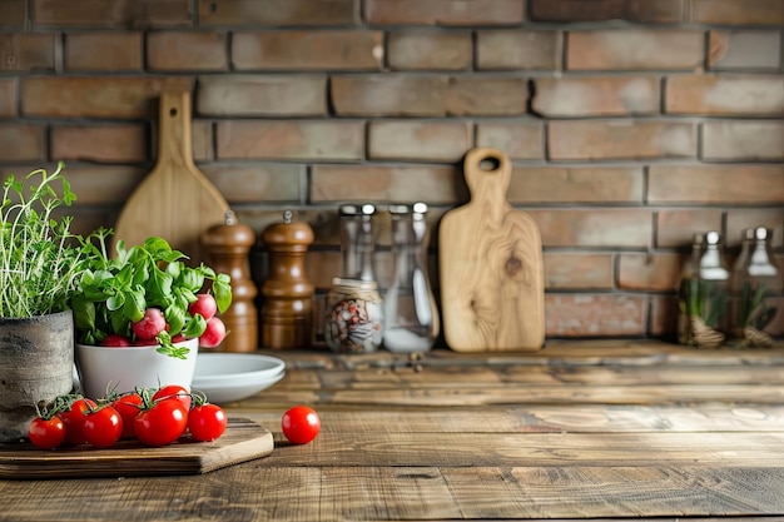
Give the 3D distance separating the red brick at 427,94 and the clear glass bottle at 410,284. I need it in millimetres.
About 232 millimetres, straight-line.
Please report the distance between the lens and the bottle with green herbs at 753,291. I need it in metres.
Maybe 1.706 metres.
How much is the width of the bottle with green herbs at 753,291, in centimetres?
That'd be about 5.9 centimetres.
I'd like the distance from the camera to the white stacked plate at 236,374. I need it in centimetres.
Depth: 145.4 centimetres.
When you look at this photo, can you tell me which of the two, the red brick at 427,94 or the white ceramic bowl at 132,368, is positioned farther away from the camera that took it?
The red brick.
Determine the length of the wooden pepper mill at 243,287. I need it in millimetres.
Maybe 161 millimetres.
